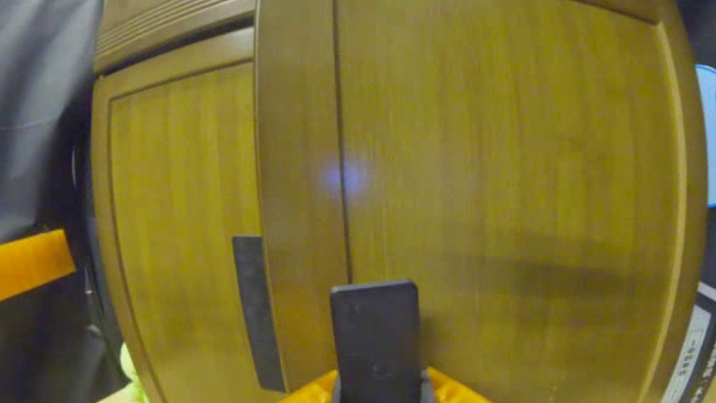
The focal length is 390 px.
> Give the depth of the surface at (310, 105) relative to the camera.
15.2 cm.
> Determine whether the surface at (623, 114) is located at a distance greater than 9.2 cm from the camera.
Yes.
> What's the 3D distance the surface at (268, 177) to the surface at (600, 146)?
15.3 cm.
